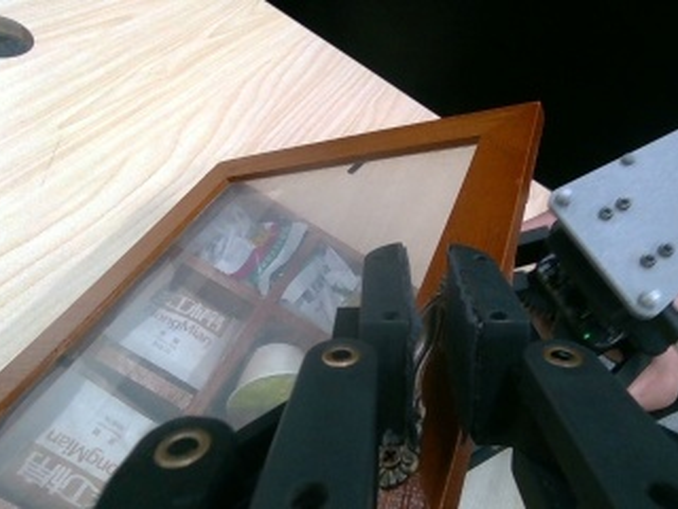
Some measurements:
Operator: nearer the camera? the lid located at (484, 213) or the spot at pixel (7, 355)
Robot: the lid located at (484, 213)
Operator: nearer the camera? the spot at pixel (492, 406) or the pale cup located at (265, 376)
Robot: the spot at pixel (492, 406)
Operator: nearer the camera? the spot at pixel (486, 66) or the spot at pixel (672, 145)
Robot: the spot at pixel (672, 145)
